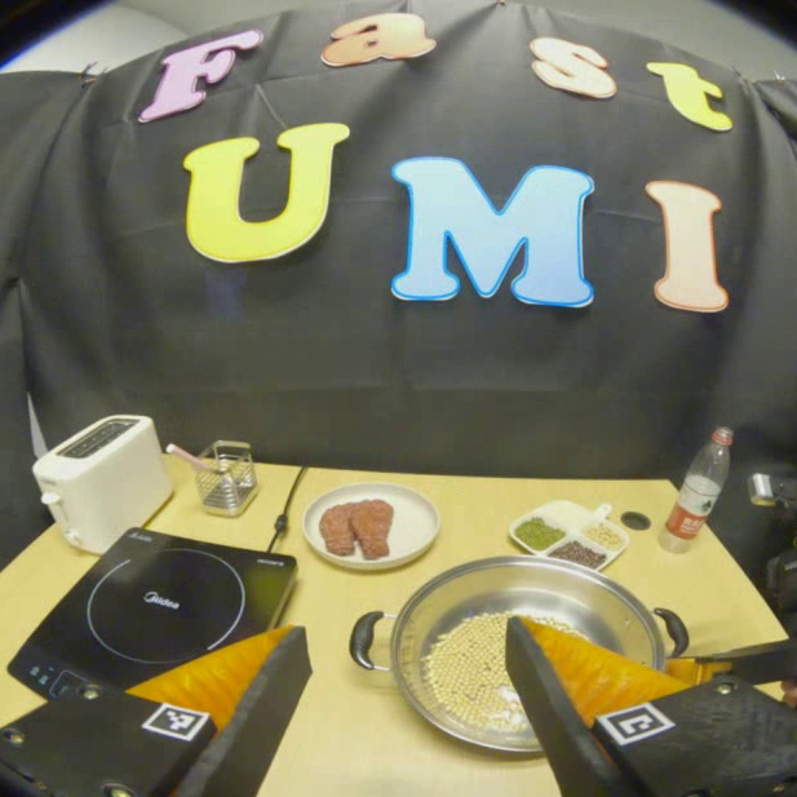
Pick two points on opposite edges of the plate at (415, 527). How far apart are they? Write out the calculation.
Real size ≈ 22.8 cm
Edges: (302, 526), (439, 526)
Apparent size = 439 − 302 = 137 px
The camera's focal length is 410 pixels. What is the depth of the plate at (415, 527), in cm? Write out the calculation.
Depth = focal length × real size ÷ apparent size = 410 × 22.8 ÷ 137 = 68.2 cm
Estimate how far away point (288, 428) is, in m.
0.85
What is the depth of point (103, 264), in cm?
68.3
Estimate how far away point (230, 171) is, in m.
0.62
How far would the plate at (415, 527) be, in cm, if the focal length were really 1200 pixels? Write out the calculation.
Depth = focal length × real size ÷ apparent size = 1200 × 22.8 ÷ 137 = 199.7 cm
